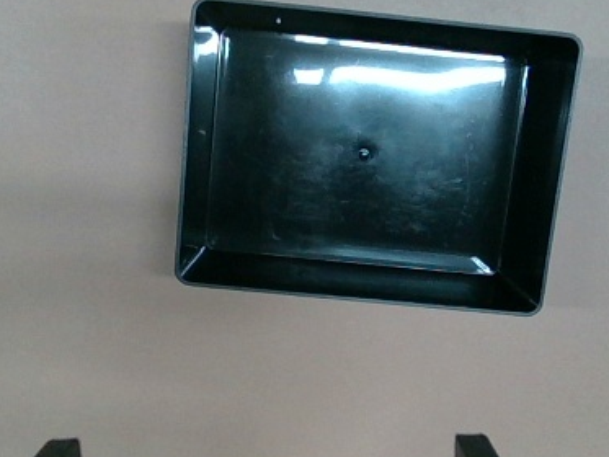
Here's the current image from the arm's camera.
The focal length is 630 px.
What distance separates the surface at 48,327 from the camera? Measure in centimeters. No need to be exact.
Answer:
66 cm.
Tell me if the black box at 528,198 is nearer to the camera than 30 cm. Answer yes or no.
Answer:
No.
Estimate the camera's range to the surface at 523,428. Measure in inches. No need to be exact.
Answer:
27 in.
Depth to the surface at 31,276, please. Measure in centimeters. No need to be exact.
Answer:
65 cm.
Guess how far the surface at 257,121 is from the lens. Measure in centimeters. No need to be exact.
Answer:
62 cm.
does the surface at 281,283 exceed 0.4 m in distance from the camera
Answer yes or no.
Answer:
Yes.
